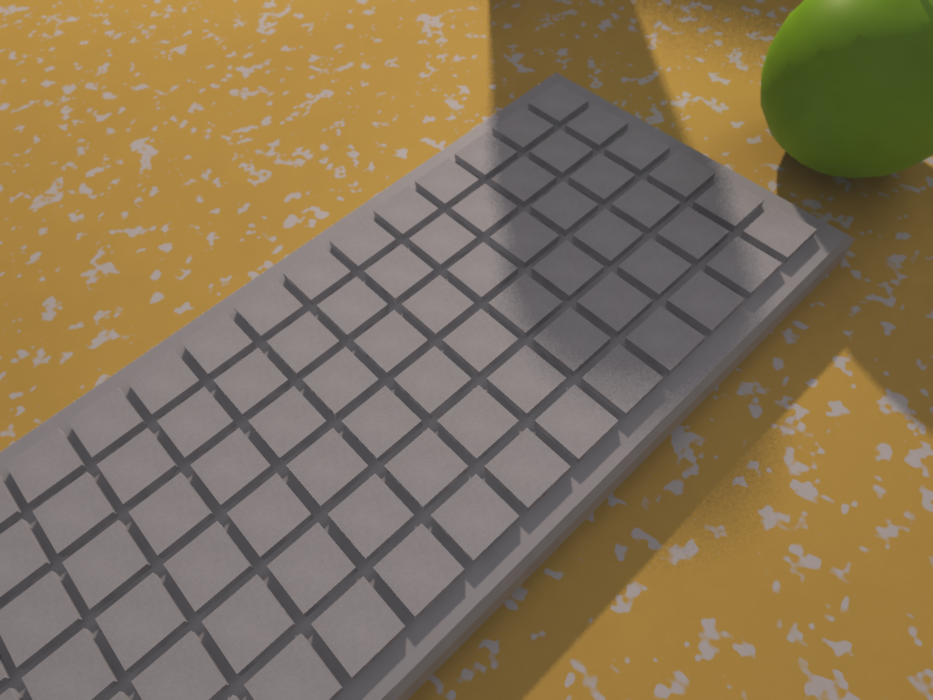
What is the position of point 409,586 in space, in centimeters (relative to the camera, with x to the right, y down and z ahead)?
(-1.4, 5.7, 16.6)

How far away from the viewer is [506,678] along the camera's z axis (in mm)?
169

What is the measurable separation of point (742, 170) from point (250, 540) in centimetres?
21.2

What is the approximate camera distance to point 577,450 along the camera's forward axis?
18.2cm

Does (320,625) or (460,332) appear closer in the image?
(320,625)

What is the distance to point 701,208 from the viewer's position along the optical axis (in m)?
0.226

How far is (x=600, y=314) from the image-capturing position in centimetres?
20.5

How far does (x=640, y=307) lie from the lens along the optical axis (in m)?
0.205

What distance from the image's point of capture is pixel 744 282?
20.7 centimetres

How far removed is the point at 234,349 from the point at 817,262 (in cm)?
18.1

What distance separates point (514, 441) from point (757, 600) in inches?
2.87

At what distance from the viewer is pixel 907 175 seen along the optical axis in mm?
249

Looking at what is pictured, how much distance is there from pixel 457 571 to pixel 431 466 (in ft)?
0.093

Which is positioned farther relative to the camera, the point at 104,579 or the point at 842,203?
the point at 842,203

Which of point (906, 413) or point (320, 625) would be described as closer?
point (320, 625)

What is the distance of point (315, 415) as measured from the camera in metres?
0.193

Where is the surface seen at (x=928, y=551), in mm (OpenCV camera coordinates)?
(120, 52, 178)
